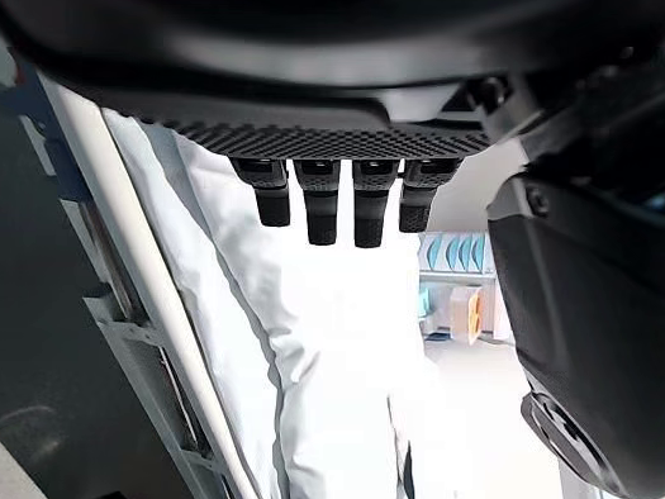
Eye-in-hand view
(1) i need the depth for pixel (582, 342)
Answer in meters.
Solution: I'd say 0.065 meters.
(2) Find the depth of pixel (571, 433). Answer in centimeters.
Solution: Approximately 7.6 centimeters.
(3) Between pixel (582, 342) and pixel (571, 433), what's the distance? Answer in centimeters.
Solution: The distance is about 2.5 centimeters.
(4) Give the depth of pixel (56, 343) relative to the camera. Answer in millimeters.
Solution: Roughly 770 millimeters from the viewpoint.
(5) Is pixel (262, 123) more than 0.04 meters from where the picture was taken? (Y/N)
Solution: Y
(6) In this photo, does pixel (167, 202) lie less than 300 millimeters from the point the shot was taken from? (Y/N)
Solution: N
